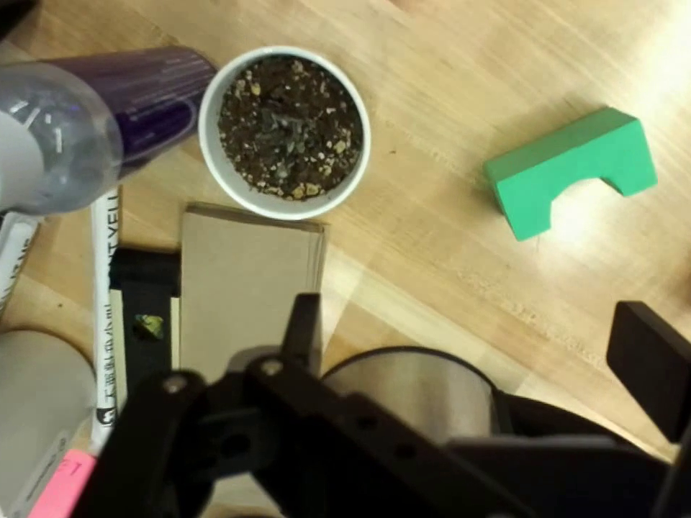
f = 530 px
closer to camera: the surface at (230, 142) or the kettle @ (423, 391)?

The surface at (230, 142)

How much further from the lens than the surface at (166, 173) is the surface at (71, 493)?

11.2 cm

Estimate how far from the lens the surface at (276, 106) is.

26.4 cm

